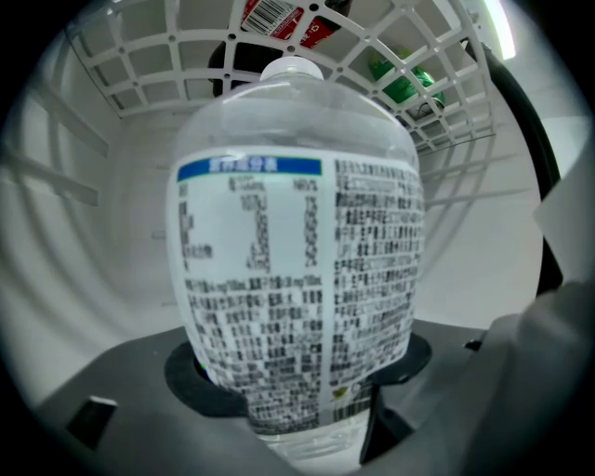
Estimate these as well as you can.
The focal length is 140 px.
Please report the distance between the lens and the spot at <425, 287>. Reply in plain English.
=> The spot at <425, 287> appears at a camera distance of 16.6 centimetres.
